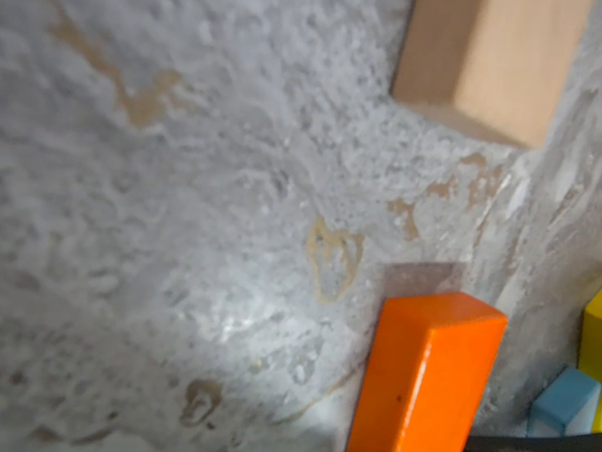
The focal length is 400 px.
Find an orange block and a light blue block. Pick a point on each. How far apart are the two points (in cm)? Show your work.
Orange block: at (438, 338), depth ~ 7.9 cm
Light blue block: at (563, 411), depth ~ 15.8 cm
Gap across the image ~ 8.4 cm
Depth gap = 15.8 - 7.9 = 7.9 cm
Distance = sqrt(gap across the image**2 + depth gap**2) = sqrt(8.4**2 + 7.9**2) = 11.5 cm
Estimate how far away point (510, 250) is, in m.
0.113
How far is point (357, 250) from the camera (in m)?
0.077
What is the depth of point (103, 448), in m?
0.060
